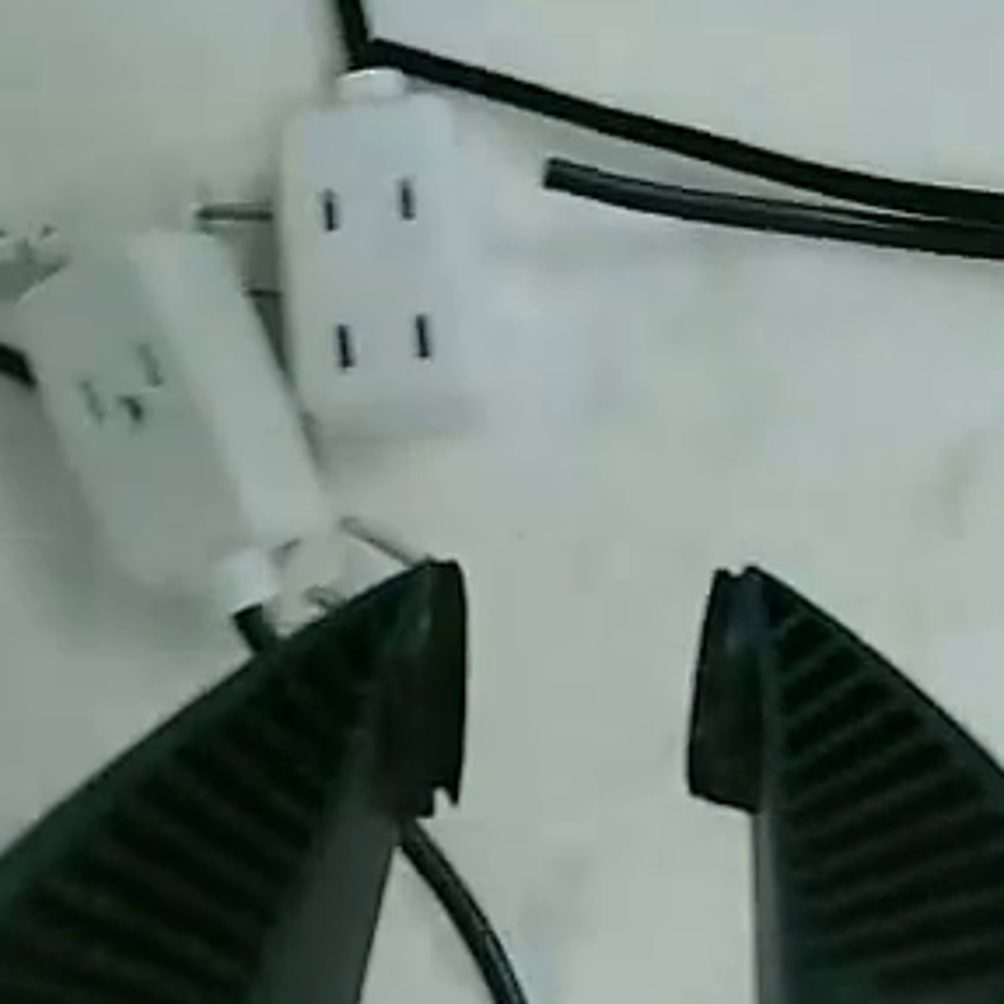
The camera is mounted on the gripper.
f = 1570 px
- slotted outlet block (x, y): (386,257)
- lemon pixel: no lemon visible
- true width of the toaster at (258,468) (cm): no toaster visible
